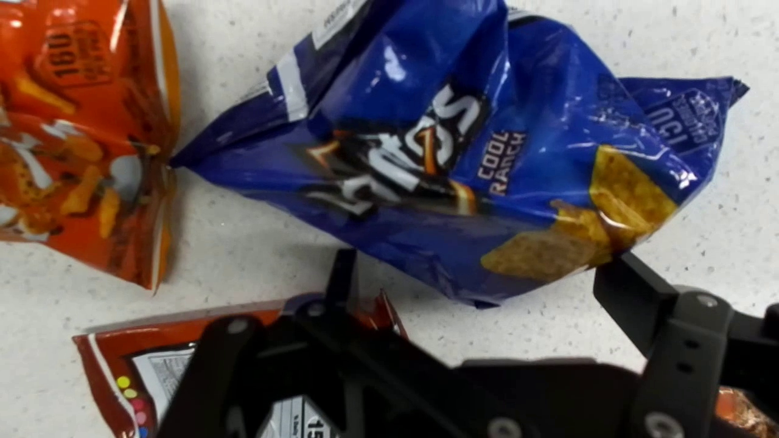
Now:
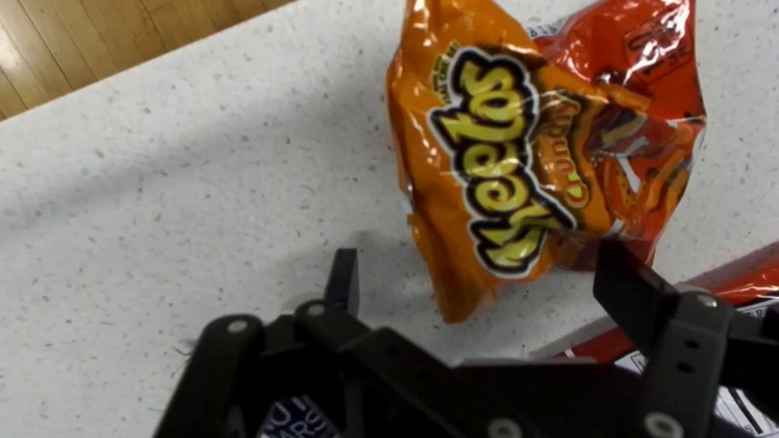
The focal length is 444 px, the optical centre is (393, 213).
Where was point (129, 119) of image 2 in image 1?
out of view
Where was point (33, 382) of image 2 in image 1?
out of view
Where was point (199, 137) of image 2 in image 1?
out of view
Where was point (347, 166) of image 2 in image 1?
out of view
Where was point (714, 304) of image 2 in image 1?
on the gripper
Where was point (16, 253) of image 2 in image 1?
out of view
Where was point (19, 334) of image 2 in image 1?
out of view
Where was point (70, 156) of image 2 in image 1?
out of view
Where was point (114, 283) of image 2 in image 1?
out of view
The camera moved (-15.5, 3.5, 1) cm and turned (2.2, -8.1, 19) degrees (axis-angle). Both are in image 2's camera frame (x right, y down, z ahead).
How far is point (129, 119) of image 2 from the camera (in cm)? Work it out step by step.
Same point in image 1: out of view, so can't triangulate
Estimated depth ≈ 16.5 cm
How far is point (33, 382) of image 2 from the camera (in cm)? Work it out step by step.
Same point in image 1: out of view, so can't triangulate
Estimated depth ≈ 20.7 cm
